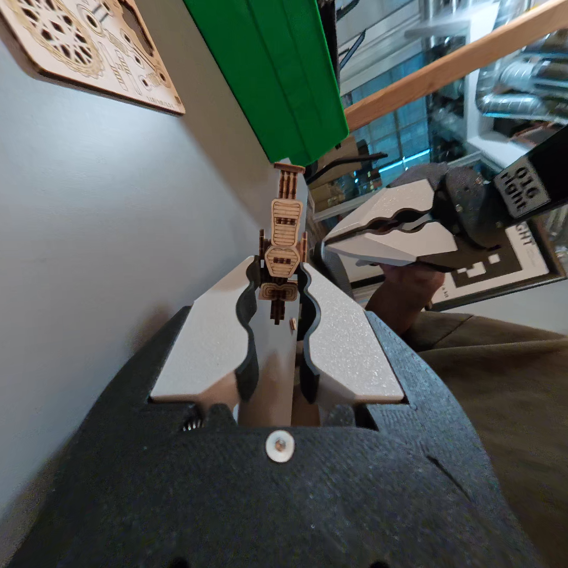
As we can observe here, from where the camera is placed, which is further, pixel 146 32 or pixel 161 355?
pixel 146 32

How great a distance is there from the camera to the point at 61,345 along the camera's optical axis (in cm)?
7.5

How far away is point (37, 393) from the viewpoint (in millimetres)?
68

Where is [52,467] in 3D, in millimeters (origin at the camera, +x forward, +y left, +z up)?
(67, 65, -51)

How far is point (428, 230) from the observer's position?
177mm

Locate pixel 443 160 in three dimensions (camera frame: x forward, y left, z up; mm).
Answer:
(4368, -2920, 2264)

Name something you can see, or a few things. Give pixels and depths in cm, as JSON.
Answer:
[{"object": "pale laser-cut wooden model", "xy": [283, 243], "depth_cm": 12.3}]

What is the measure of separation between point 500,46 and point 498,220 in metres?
2.885

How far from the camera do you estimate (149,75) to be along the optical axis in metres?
0.140

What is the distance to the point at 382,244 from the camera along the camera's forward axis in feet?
0.534

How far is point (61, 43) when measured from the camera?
0.317 feet

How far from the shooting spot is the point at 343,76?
474.7cm

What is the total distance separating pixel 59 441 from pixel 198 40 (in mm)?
302

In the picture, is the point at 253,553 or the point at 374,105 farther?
the point at 374,105

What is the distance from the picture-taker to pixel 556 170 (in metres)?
0.157

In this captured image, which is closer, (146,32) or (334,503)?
(334,503)

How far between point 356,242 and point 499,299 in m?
3.203

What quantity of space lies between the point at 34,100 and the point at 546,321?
327.9 cm
